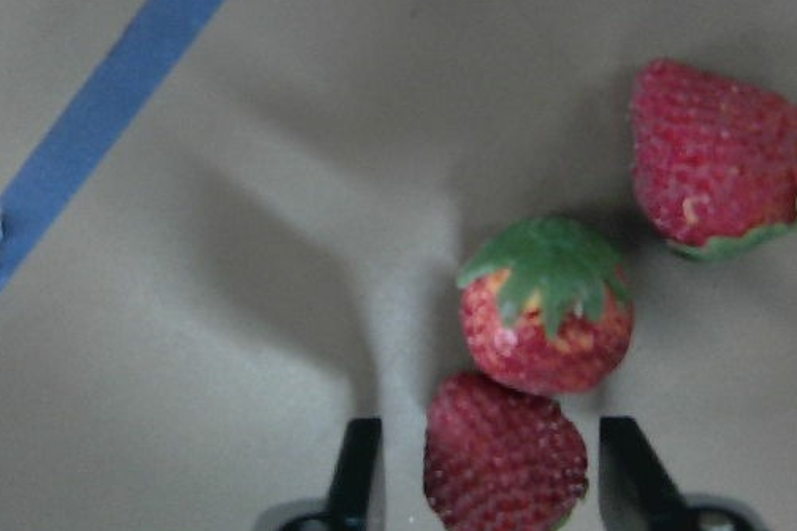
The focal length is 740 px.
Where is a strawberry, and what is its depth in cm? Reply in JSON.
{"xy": [504, 477], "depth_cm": 13.2}
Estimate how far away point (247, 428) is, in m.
0.155
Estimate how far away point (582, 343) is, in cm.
12.4
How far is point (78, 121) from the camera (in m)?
0.132
